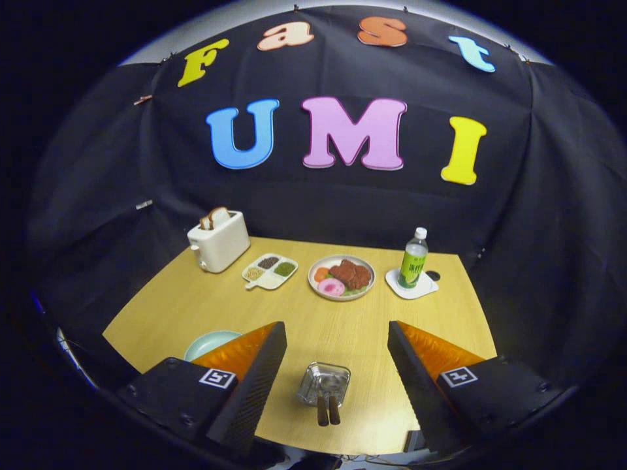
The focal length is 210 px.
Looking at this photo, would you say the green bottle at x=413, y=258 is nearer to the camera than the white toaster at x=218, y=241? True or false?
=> true
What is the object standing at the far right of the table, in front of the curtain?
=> It's a plastic bottle with a green label and a white cap.
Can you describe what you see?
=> I see a light wooden table set with food, a drink, a toaster and dishes between two gripper fingers, with colourful letters reading "Fast UMI" on a black curtain behind it.
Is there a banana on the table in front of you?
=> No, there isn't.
